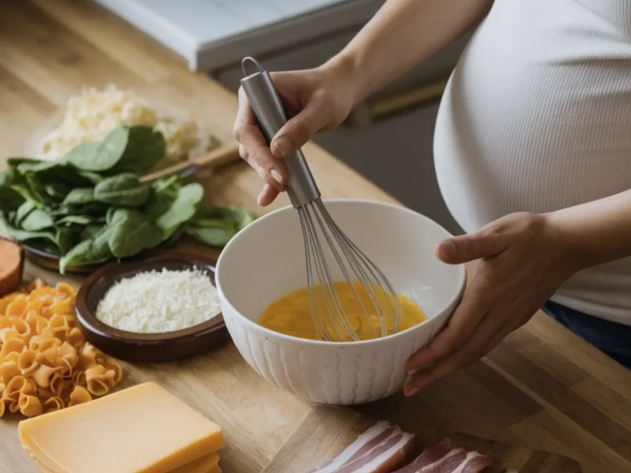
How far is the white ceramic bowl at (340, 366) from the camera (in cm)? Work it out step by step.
Edge pixels: (215, 278), (466, 278)
Actual size ≈ 27.0 cm
Apparent size = 466 − 215 = 251 px
Focal length ≈ 1040 px
Distance from the camera = focal length × actual size / apparent size = 1040 × 27.0 / 251 = 111.9 cm
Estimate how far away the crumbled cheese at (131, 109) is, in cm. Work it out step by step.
Edge pixels: (42, 138), (208, 143)
Actual size ≈ 23.1 cm
Apparent size = √((208 − 42)² + (143 − 138)²) = 166 px
Distance from the camera = focal length × actual size / apparent size = 1040 × 23.1 / 166 = 144.7 cm
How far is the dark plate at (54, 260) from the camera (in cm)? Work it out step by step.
Edge pixels: (22, 249), (180, 236)
Actual size ≈ 19.1 cm
Apparent size = √((180 − 22)² + (249 − 236)²) = 159 px
Distance from the camera = focal length × actual size / apparent size = 1040 × 19.1 / 159 = 124.9 cm
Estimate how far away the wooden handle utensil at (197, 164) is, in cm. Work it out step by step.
Edge pixels: (143, 182), (238, 146)
Actual size ≈ 13.9 cm
Apparent size = √((238 − 143)² + (182 − 146)²) = 102 px
Distance from the camera = focal length × actual size / apparent size = 1040 × 13.9 / 102 = 141.7 cm
